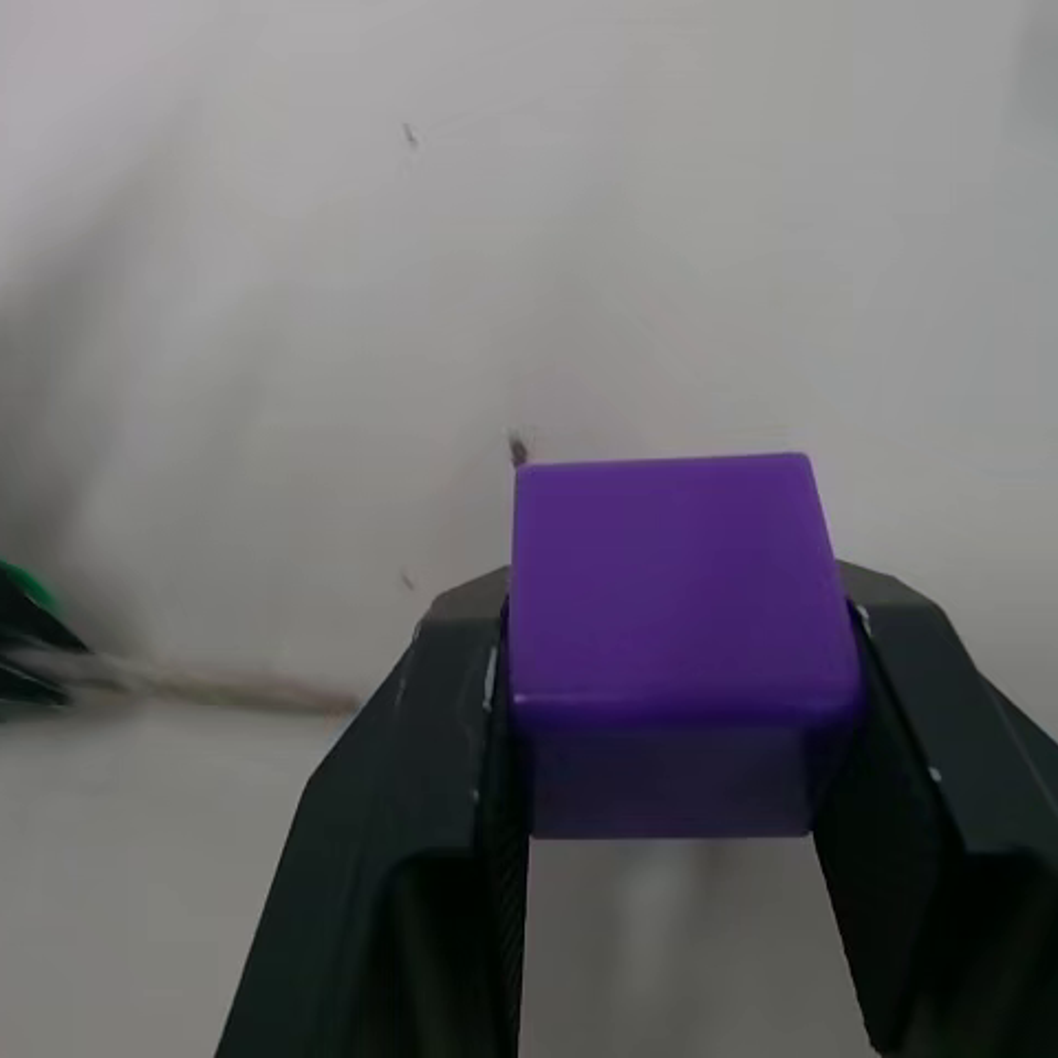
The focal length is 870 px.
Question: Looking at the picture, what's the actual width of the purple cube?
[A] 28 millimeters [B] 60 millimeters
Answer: A

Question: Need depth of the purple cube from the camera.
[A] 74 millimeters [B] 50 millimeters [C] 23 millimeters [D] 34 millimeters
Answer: A

